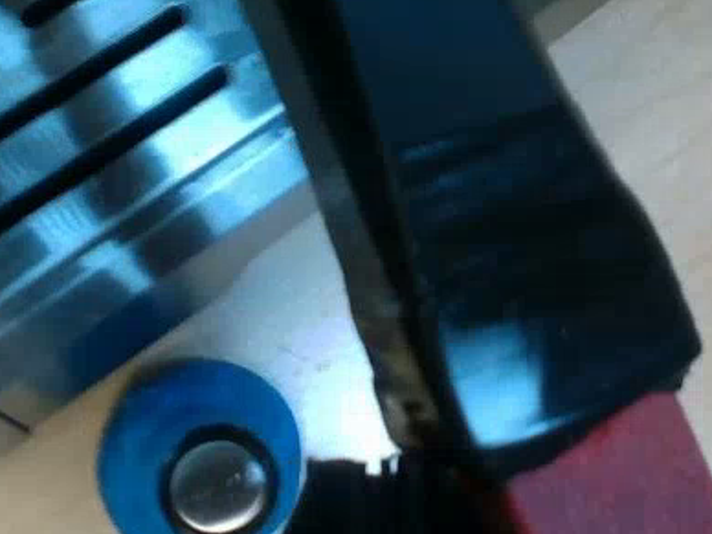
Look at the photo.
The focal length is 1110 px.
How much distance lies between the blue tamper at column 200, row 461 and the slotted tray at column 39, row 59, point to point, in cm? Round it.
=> 10 centimeters.
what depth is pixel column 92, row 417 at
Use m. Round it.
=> 0.28 meters.
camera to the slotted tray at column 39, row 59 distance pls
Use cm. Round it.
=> 23 centimeters.
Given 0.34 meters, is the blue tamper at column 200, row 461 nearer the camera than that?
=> Yes.
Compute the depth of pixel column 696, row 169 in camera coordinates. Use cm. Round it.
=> 32 centimeters.
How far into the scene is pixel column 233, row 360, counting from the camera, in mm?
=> 287 millimeters.
